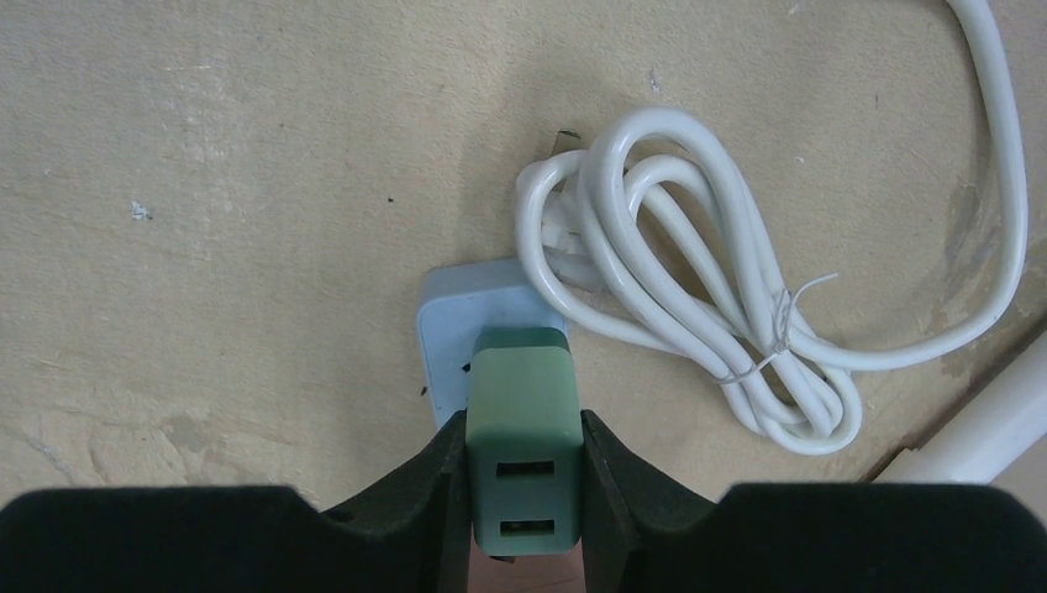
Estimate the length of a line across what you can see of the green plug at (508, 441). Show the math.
Real span ≈ 2.2 cm
Edges: (466, 443), (582, 440)
Span in pixels = √((582 - 466)² + (443 - 440)²) = 116 px
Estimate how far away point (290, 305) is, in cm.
17.1
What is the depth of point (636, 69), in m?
0.155
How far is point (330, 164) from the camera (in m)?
0.154
